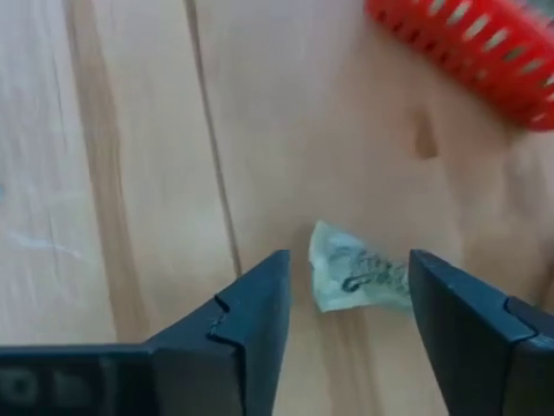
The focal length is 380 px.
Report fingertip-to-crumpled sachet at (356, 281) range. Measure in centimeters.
It measures 2.6 centimetres.
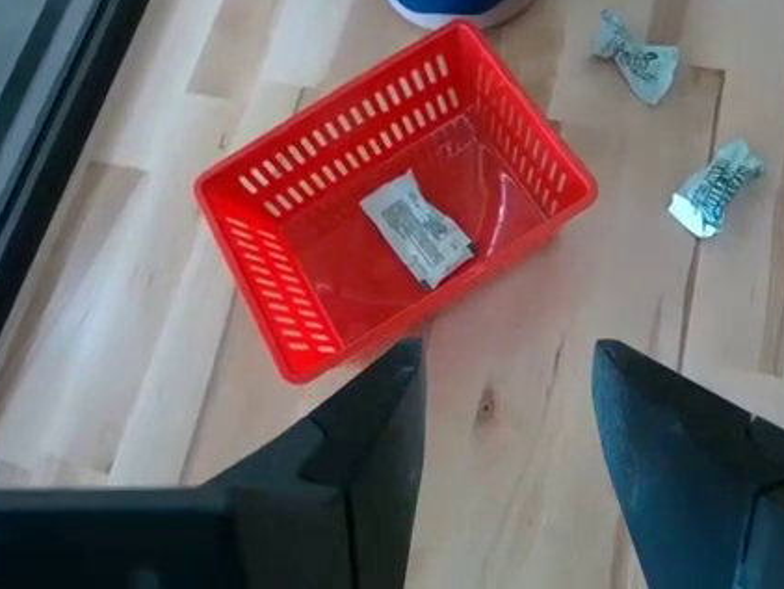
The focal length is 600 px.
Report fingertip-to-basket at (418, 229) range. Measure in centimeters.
It measures 20.2 centimetres.
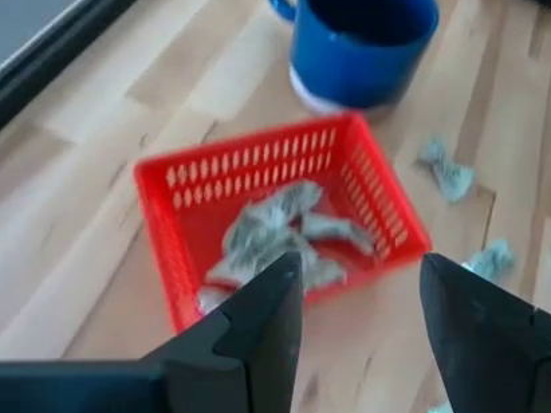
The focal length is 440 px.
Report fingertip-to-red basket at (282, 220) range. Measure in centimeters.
It measures 19.3 centimetres.
